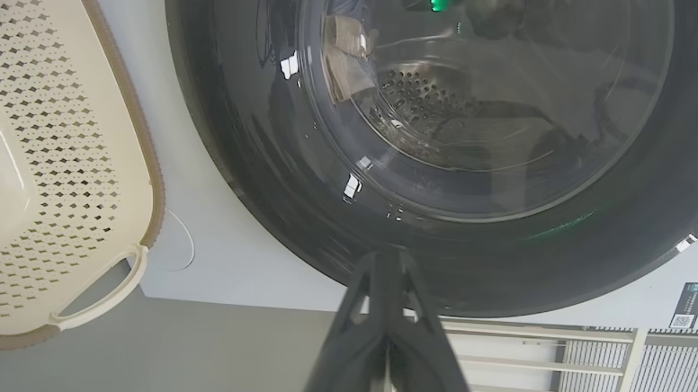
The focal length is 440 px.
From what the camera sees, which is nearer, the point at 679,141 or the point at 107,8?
the point at 679,141

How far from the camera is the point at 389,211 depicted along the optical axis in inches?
16.19

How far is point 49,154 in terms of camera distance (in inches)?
18.92

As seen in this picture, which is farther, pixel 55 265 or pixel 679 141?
pixel 55 265

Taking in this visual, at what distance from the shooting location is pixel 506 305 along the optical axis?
0.393 m

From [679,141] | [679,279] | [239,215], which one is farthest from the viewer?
[239,215]

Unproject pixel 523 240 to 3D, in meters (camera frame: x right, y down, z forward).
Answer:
(0.156, 0.040, 0.379)

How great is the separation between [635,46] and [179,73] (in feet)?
1.205

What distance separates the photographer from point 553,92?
1.165ft

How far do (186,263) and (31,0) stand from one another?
31.3cm

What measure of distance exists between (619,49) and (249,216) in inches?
15.25

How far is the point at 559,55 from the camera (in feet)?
1.118

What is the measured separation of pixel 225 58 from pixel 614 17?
0.304 metres

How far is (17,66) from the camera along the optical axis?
0.438 meters

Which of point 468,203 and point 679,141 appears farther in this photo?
point 468,203

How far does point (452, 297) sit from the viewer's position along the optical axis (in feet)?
1.331

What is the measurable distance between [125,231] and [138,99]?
0.443 ft

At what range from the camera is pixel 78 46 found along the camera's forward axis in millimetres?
417

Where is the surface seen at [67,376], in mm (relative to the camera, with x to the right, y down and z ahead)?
(-310, 200, 517)

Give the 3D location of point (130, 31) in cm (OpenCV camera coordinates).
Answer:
(-19.7, -15.0, 41.3)

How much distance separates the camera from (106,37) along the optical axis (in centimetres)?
41.2

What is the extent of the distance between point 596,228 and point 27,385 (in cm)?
57.4

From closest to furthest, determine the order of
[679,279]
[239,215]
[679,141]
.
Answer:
[679,141] < [679,279] < [239,215]
